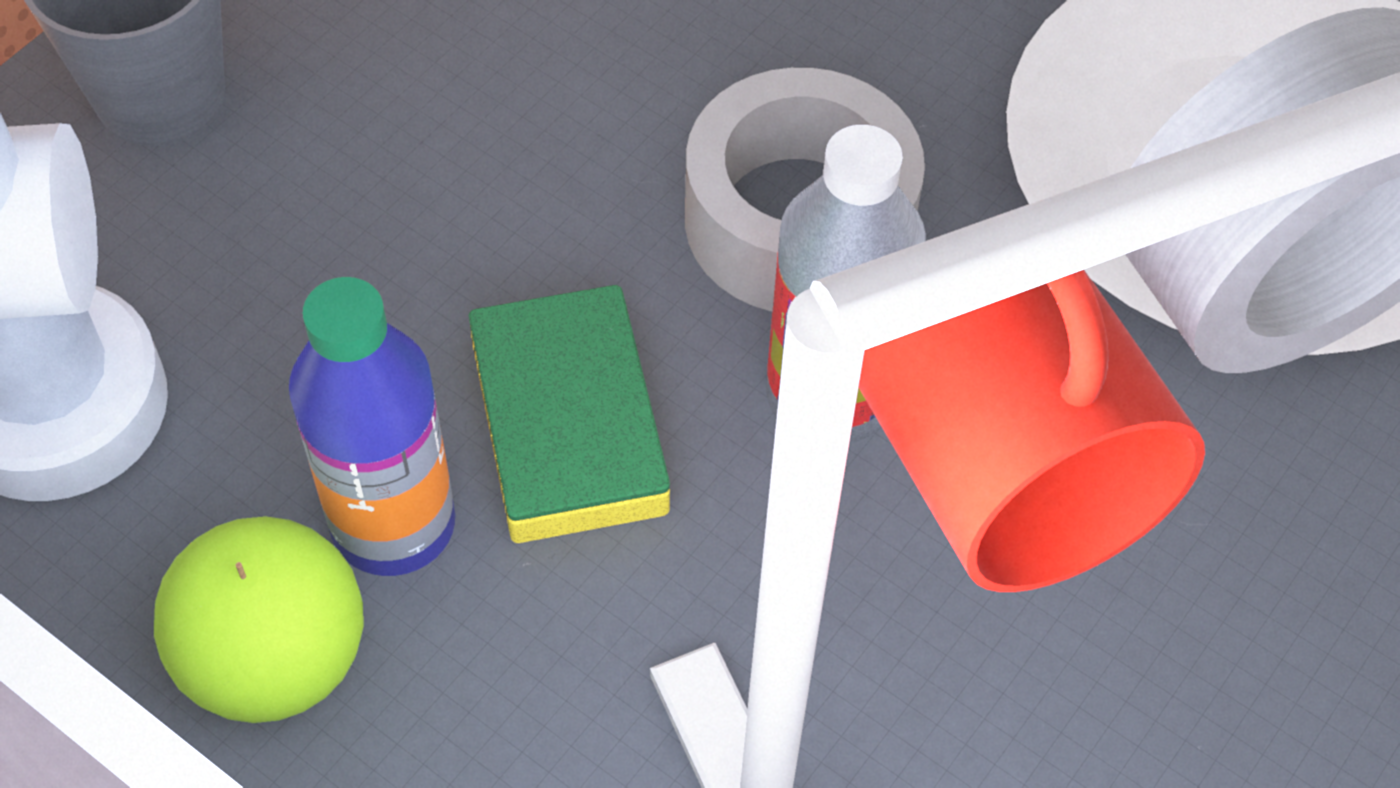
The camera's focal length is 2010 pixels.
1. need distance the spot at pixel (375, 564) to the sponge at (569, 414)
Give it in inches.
About 4.2 inches
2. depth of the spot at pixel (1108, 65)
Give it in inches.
About 40.5 inches
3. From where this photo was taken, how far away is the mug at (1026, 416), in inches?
About 21.6 inches
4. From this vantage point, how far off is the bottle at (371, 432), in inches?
About 30.7 inches
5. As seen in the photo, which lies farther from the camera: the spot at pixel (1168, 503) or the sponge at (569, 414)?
The sponge at (569, 414)
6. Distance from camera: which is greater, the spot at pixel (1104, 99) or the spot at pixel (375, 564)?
The spot at pixel (1104, 99)
